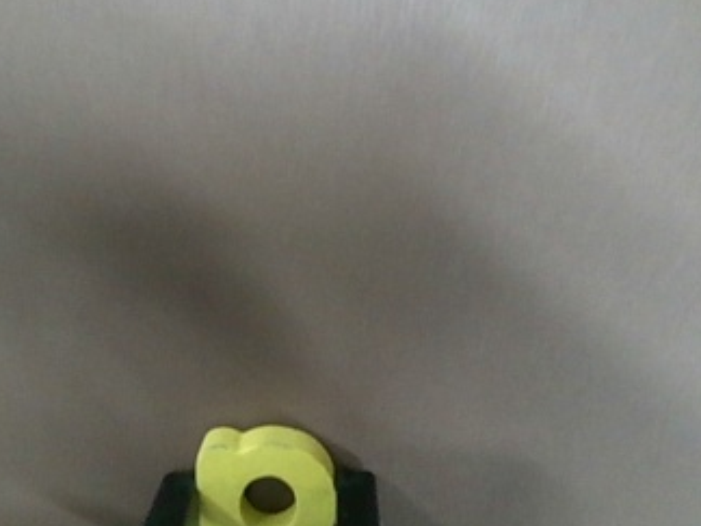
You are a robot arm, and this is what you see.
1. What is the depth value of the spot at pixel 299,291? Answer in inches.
6 inches
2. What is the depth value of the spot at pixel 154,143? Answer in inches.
6 inches
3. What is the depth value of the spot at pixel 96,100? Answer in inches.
5 inches
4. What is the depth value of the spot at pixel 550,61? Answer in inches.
6 inches
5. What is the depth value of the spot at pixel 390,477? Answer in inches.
6 inches
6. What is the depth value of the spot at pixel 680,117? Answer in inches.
6 inches
